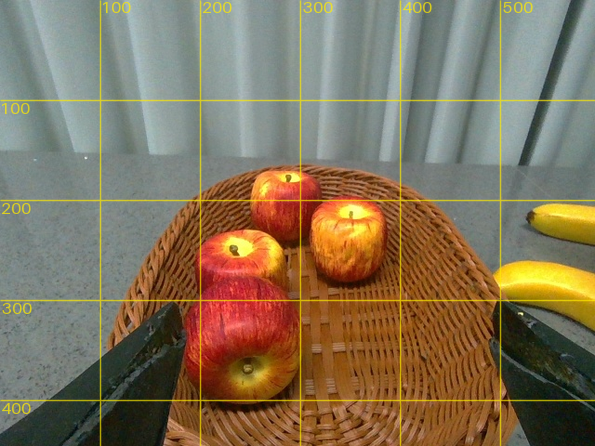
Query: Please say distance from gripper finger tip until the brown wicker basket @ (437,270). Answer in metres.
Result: The brown wicker basket @ (437,270) is 0.216m away.
